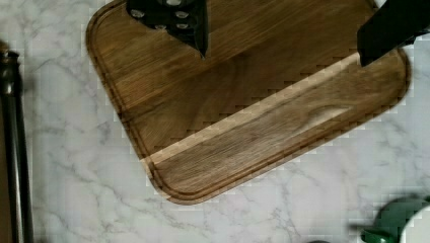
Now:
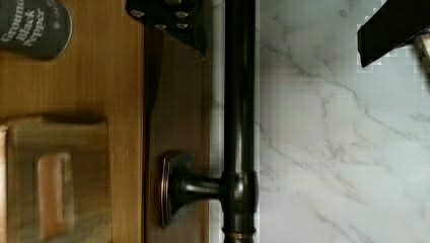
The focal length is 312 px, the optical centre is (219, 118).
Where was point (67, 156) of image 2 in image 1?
out of view
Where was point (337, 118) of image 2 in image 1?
[105, 206]
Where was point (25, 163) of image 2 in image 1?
out of view
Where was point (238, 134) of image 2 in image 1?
[21, 237]
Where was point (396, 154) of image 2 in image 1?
[139, 223]
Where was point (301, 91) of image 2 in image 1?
[83, 191]
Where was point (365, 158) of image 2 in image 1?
[123, 228]
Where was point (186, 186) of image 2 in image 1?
out of view
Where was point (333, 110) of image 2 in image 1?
[103, 201]
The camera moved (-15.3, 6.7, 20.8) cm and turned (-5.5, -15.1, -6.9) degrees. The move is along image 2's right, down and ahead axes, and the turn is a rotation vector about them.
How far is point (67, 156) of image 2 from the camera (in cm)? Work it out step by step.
Same point in image 1: out of view, so can't triangulate
Depth by eye ~ 16.3 cm
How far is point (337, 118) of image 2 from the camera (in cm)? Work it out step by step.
Same point in image 1: (105, 206)
Lens distortion: small
Corrected for the turn = (105, 206) rotated by (5.5, 15.1, 6.9) degrees = (186, 162)
Disparity in x = 186 - 337 = -151 px
Pixels from centre = 186 - 219 = -33 px
Depth = (focal length * move right - pixels from centre * move ahead) / disparity = (312 * (-15.3) - (-33) * 20.8) / (-151) = (-4773.6 - (-686.4)) / (-151) = -4087.2 / (-151) = 27.1 cm
